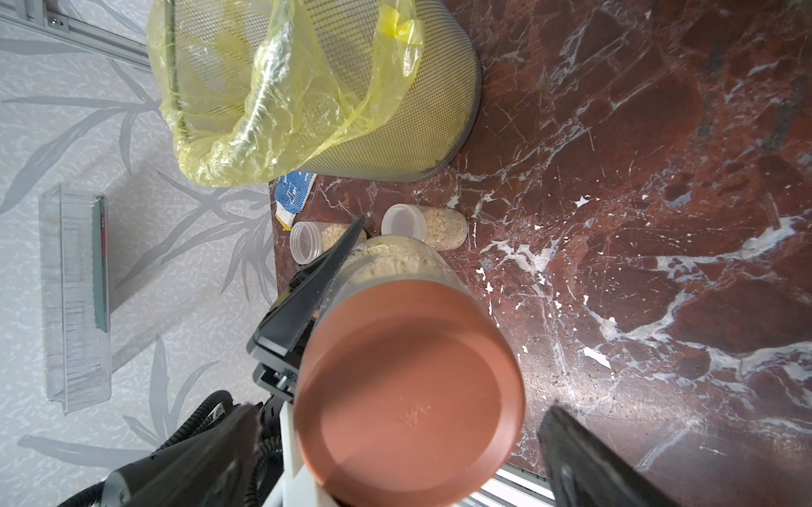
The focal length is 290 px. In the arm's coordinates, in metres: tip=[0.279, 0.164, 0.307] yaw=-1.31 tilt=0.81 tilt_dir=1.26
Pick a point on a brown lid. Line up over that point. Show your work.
Brown lid: at (410, 391)
Where the gripper would land: (398, 418)
Offset right in the picture ≈ 0.004 m
Offset up in the picture ≈ 0.008 m
Picture right, in the arm's axes = (cos(yaw), sin(yaw)) = (cos(-1.31), sin(-1.31)) = (0.258, -0.966)
Picture up, in the arm's axes = (-sin(yaw), cos(yaw)) = (0.966, 0.258)
Move = offset right × picture right + offset up × picture up = 0.004 × (0.258, -0.966) + 0.008 × (0.966, 0.258) = (0.009, -0.002) m
Goal = tip + move = (0.279, 0.164) + (0.009, -0.002) = (0.288, 0.162) m
Length of the move = √(0.009² + (-0.002)²) = 0.009 m
Lined up before the move (within 0.02 m)? 0.009 < 0.02, so yes
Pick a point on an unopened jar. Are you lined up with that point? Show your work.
Unopened jar: at (438, 226)
Where the gripper would land: (398, 418)
Offset right in the picture ≈ -0.139 m (measured in the arm's xy plane; from this camera angle, the point appears right of the landing spot)
Offset up in the picture ≈ 0.068 m
Picture right, in the arm's axes = (cos(yaw), sin(yaw)) = (cos(-1.31), sin(-1.31)) = (0.258, -0.966)
Picture up, in the arm's axes = (-sin(yaw), cos(yaw)) = (0.966, 0.258)
Move = offset right × picture right + offset up × picture up = -0.139 × (0.258, -0.966) + 0.068 × (0.966, 0.258) = (0.030, 0.152) m
Goal = tip + move = (0.279, 0.164) + (0.030, 0.152) = (0.309, 0.316) m
Length of the move = √(0.030² + 0.152²) = 0.155 m
Lined up (within 0.02 m)? 0.155 ≥ 0.02, so no
